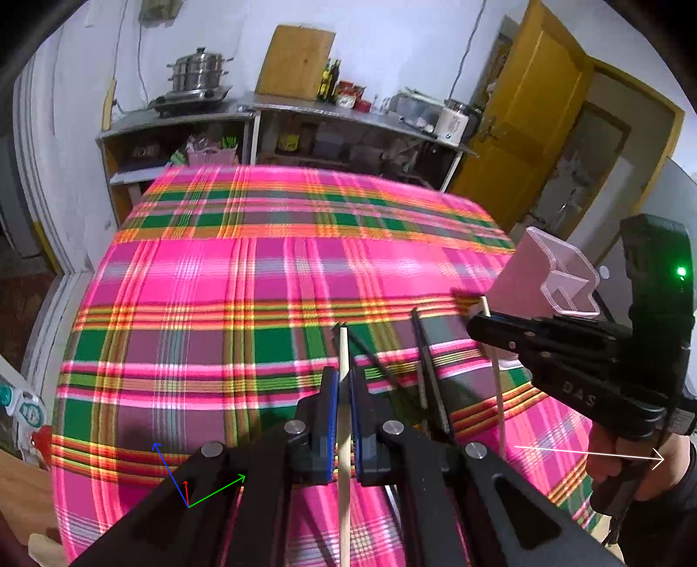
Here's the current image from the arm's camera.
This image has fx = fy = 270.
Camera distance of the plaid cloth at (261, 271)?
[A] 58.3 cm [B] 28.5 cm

B

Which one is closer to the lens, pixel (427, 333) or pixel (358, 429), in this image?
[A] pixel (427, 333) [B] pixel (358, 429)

B

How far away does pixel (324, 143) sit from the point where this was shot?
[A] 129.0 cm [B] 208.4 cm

A

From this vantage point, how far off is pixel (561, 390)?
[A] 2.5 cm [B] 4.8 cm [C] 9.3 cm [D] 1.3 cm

C

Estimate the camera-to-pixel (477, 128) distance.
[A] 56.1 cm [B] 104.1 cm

B

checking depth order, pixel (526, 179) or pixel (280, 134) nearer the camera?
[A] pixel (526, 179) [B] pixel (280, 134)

B

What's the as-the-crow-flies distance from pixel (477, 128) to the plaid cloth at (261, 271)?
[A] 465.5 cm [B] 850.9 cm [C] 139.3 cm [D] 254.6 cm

C

